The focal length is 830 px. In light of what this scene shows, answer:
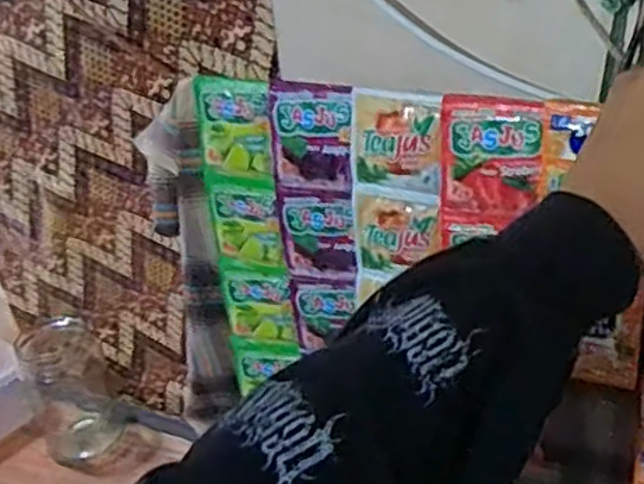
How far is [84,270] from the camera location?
1.025 metres

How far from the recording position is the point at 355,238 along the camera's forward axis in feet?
2.012

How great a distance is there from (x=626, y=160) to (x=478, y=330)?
0.378 feet

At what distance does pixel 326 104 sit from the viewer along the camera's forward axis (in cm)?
58.2

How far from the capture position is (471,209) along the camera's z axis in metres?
0.550

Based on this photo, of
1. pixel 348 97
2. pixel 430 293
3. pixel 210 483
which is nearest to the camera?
pixel 210 483

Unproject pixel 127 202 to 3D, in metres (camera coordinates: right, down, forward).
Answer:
(-0.209, -0.042, 0.922)

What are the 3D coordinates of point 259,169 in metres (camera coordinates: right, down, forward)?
(-0.045, -0.053, 0.628)

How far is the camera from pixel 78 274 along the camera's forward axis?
104.1cm

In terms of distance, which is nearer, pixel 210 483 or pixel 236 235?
pixel 210 483

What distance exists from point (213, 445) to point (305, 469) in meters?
0.040

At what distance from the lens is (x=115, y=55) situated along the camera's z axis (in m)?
0.814

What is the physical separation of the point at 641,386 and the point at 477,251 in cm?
24.8

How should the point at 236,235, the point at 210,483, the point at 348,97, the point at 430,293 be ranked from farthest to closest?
the point at 236,235, the point at 348,97, the point at 430,293, the point at 210,483

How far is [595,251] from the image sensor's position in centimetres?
37.7

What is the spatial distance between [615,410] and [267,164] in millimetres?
315

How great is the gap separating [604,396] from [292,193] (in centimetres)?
27.4

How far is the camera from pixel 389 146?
0.563 meters

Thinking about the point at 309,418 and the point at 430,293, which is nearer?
the point at 309,418

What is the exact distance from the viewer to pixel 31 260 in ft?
3.512

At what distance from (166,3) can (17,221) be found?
40.8 cm

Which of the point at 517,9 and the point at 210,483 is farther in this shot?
the point at 517,9

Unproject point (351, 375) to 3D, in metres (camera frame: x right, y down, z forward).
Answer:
(0.013, 0.058, 0.358)
